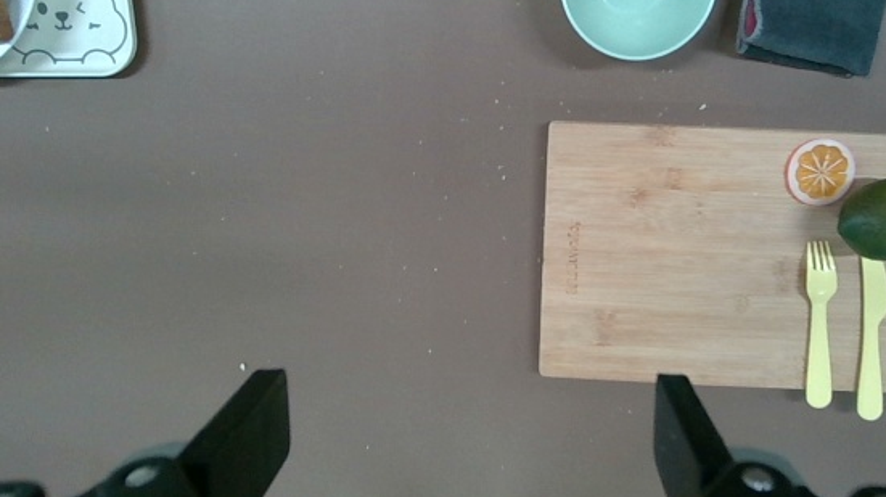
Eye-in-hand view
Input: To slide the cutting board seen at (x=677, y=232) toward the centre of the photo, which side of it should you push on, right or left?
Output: right
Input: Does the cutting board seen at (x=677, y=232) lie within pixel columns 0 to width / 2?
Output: no
